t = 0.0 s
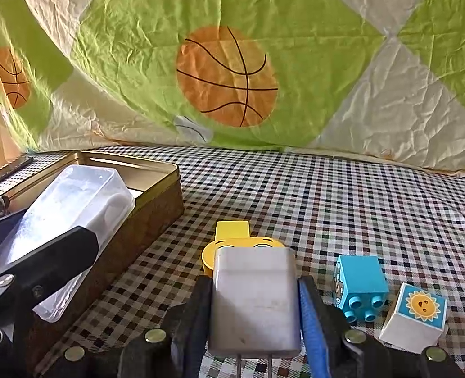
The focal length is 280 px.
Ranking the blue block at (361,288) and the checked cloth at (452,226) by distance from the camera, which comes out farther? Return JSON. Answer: {"estimate": "checked cloth"}
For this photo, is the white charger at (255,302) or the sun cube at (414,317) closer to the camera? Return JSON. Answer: {"estimate": "white charger"}
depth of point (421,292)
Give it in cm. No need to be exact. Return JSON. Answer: {"estimate_cm": 15}
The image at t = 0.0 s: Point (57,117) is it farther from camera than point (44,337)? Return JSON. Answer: {"estimate": true}
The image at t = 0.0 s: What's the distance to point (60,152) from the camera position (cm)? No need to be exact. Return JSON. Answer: {"estimate_cm": 54}
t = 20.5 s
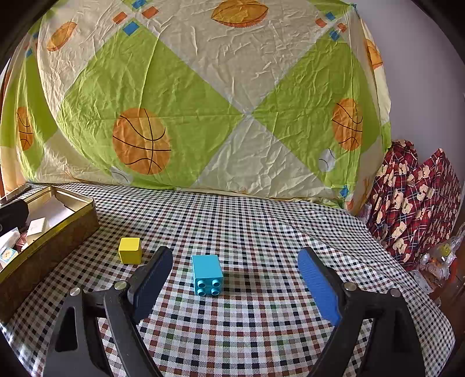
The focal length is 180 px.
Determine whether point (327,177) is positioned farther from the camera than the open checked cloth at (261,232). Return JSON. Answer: {"estimate": true}
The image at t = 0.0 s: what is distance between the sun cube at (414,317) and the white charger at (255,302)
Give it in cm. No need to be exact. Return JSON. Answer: {"estimate_cm": 11}
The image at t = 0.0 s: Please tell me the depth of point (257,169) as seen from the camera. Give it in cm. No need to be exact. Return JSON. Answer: {"estimate_cm": 40}
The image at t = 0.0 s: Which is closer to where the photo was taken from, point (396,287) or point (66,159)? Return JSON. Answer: {"estimate": "point (396,287)"}
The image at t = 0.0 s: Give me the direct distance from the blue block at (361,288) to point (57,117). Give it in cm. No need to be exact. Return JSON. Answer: {"estimate_cm": 61}
